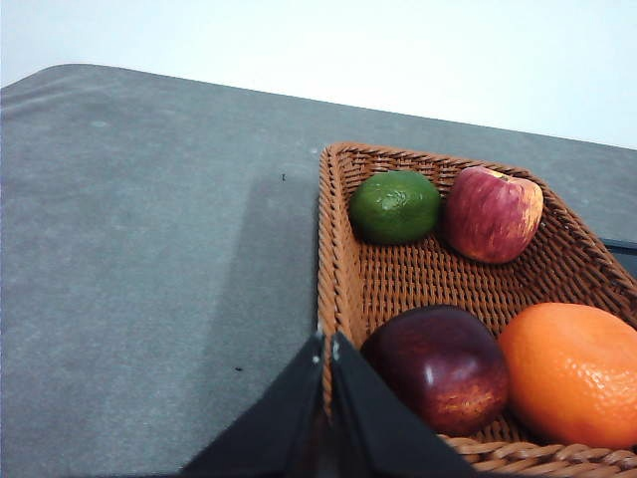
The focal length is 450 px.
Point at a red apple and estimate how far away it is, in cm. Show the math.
Location: (492, 216)
Edges: (478, 260), (503, 174)
Size in pixels = sqrt((503 - 478)^2 + (260 - 174)^2) = 90 px
Real size: about 6.7 cm
Depth = focal length * real size / size in pixels = 450 * 6.7 / 90 = 33.5 cm
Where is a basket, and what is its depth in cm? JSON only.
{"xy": [370, 283], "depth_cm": 32.2}
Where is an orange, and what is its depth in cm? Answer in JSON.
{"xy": [569, 353], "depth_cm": 21.1}
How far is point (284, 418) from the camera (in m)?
0.083
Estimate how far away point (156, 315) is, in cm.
28.0
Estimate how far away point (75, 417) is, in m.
0.216
